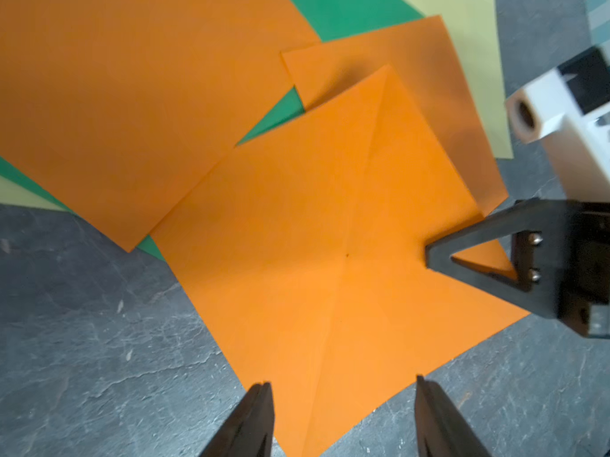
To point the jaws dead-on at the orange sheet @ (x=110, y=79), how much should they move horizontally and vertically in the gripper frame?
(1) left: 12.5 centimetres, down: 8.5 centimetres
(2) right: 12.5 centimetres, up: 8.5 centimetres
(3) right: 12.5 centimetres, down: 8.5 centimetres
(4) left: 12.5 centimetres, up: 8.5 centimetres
(4)

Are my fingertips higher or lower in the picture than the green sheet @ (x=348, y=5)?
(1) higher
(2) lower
(2)

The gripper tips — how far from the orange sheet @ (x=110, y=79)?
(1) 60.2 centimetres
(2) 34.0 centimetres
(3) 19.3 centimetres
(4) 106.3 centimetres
(3)

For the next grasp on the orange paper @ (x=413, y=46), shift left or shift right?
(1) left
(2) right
(2)

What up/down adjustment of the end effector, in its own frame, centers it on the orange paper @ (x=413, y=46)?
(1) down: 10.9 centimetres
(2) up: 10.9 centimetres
(2)

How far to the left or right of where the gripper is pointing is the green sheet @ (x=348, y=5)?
right: 0.8 centimetres

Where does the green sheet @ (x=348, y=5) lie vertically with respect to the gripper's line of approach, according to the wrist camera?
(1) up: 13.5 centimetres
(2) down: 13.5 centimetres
(1)

